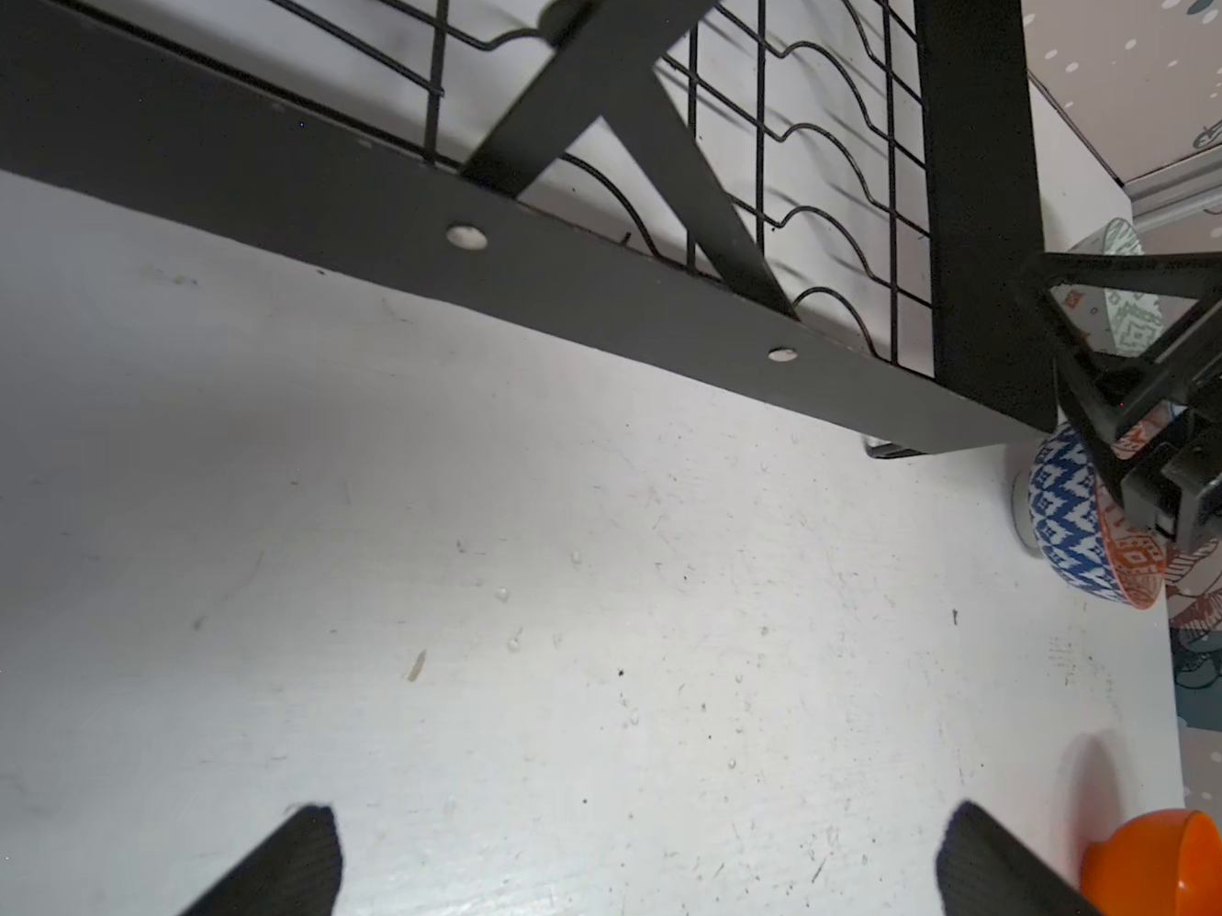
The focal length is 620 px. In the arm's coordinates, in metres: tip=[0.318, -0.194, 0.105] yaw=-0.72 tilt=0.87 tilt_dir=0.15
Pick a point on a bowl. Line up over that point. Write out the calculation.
Bowl: pixel (1156, 883)
Spot straight below the gripper: (419, 729)
Gap right in the image ~ 0.405 m
Gap up in the image ~ -0.124 m
Image right, in the arm's axes = (cos(yaw), sin(yaw)) = (cos(-0.72), sin(-0.72)) = (0.752, -0.659)
Image up, in the arm's axes = (-sin(yaw), cos(yaw)) = (0.659, 0.752)
Move = gap right * image right + gap up * image up = 0.405 * (0.752, -0.659) + (-0.124) * (0.659, 0.752) = (0.223, -0.360) m
Goal = tip + move = (0.318, -0.194) + (0.223, -0.360) = (0.541, -0.554) m
Distance to move = sqrt(0.223**2 + (-0.360)**2) = 0.423 m
Lined up before moving (within 0.02 m)? 0.423 >= 0.02, so no
